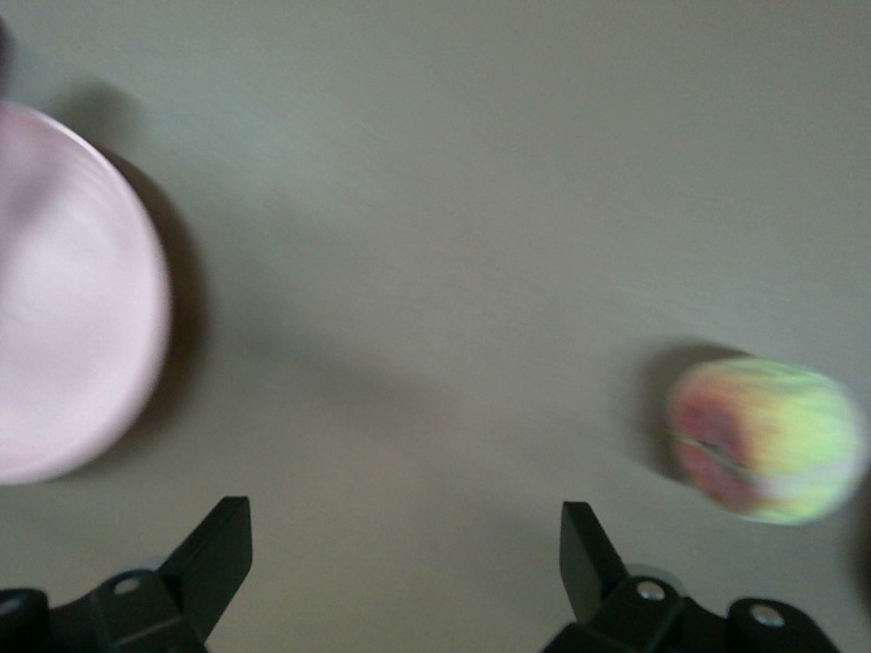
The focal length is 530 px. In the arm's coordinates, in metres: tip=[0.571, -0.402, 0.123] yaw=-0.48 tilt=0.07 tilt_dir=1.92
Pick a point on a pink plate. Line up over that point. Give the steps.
Pink plate: at (83, 268)
Where the gripper would land: (433, 436)
Error right in the picture ≈ -0.189 m
Error up in the picture ≈ 0.095 m
Picture right, in the arm's axes = (cos(yaw), sin(yaw)) = (cos(-0.48), sin(-0.48)) = (0.887, -0.462)
Picture up, in the arm's axes = (-sin(yaw), cos(yaw)) = (0.462, 0.887)
Move = error right * picture right + error up * picture up = -0.189 * (0.887, -0.462) + 0.095 * (0.462, 0.887) = (-0.124, 0.172) m
Goal = tip + move = (0.571, -0.402) + (-0.124, 0.172) = (0.447, -0.230) m
Length of the move = sqrt((-0.124)^2 + 0.172^2) = 0.212 m
Lined up to begin with (within 0.02 m)? 0.212 >= 0.02, so no
